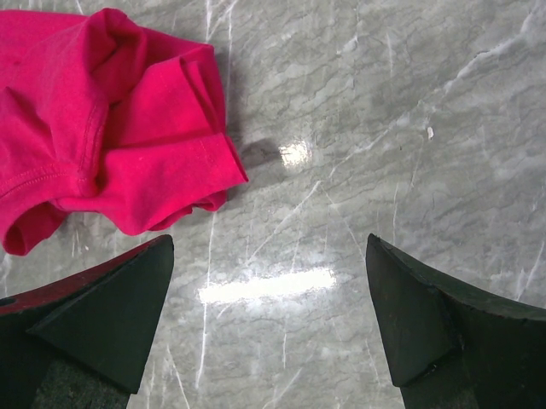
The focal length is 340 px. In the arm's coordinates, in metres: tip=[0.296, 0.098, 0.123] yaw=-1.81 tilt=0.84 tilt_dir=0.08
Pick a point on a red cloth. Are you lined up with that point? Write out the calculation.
Red cloth: pixel (113, 110)
Spot straight below the gripper: (324, 213)
Offset right in the image ≈ -0.145 m
Offset up in the image ≈ 0.078 m
Image right, in the arm's axes = (cos(yaw), sin(yaw)) = (cos(-1.81), sin(-1.81)) = (-0.237, -0.972)
Image up, in the arm's axes = (-sin(yaw), cos(yaw)) = (0.972, -0.237)
Move = offset right × image right + offset up × image up = -0.145 × (-0.237, -0.972) + 0.078 × (0.972, -0.237) = (0.110, 0.122) m
Goal = tip + move = (0.296, 0.098) + (0.110, 0.122) = (0.406, 0.220) m
Distance to move = √(0.110² + 0.122²) = 0.164 m
Lined up (within 0.02 m)? 0.164 ≥ 0.02, so no
